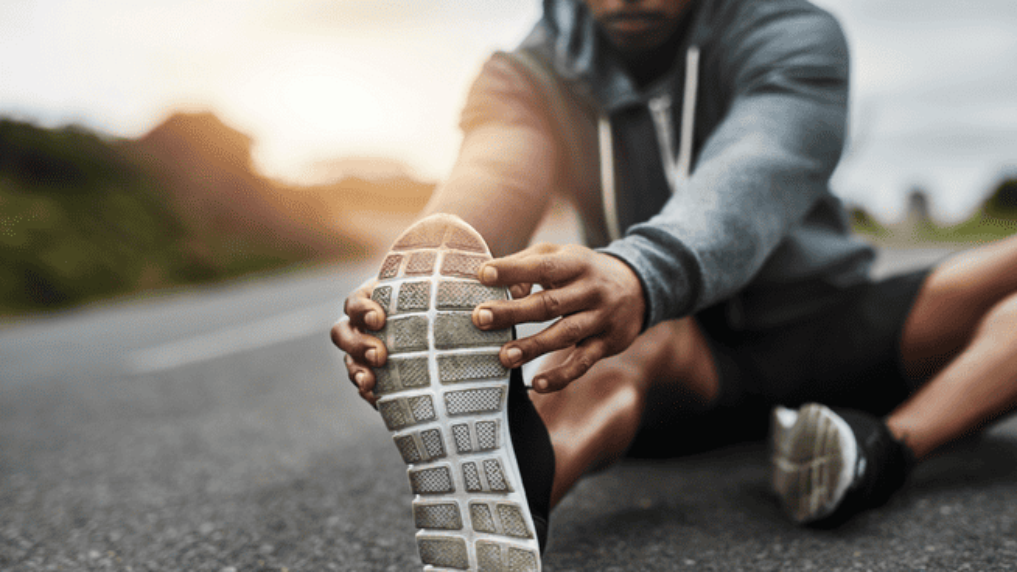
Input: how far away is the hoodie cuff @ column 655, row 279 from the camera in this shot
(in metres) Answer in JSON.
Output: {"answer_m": 0.877}
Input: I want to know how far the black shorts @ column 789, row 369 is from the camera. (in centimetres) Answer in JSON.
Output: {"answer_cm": 122.3}
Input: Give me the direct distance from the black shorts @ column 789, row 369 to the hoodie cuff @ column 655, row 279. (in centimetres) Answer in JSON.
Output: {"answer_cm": 40.8}
